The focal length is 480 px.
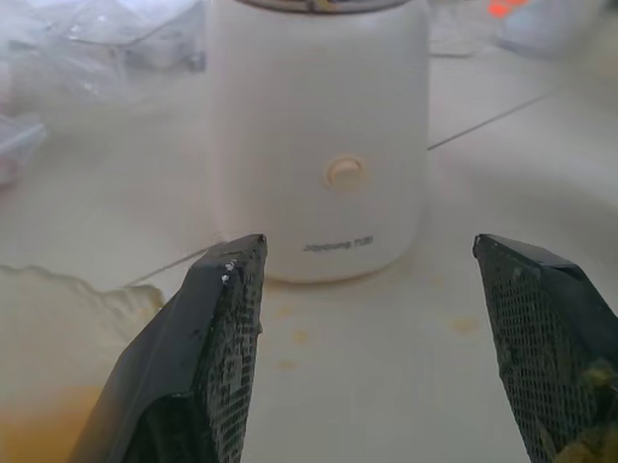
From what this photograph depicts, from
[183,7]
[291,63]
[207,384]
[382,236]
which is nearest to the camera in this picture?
[207,384]

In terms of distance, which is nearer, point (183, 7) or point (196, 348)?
point (196, 348)

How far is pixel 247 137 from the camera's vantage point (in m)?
0.24

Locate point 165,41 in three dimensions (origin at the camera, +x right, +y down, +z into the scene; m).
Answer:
(-0.149, -0.198, 0.491)

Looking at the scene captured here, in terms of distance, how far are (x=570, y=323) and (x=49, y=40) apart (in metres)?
0.52

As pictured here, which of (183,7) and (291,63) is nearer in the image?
(291,63)

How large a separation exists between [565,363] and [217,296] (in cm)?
5.1

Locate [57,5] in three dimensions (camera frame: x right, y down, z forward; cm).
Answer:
(-26.2, -23.6, 49.2)

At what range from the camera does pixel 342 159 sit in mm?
234

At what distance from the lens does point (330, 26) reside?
203 mm

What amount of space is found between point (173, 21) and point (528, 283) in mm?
508

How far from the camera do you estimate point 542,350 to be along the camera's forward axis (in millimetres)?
74

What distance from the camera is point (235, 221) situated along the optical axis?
279 millimetres

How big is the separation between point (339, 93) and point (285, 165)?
4.6 centimetres

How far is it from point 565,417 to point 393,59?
0.19 meters

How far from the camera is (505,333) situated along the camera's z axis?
0.09m

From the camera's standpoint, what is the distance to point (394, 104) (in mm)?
232

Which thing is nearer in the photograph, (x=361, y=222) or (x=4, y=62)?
(x=361, y=222)

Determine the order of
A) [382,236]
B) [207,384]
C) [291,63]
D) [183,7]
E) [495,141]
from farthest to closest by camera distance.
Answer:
[183,7] > [495,141] > [382,236] > [291,63] > [207,384]

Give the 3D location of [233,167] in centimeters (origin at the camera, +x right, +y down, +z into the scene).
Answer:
(-4.1, -3.5, 26.1)

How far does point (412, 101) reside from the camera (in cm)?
24.1

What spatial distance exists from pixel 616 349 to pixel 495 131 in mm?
391

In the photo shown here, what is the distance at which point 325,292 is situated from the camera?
27.7 cm
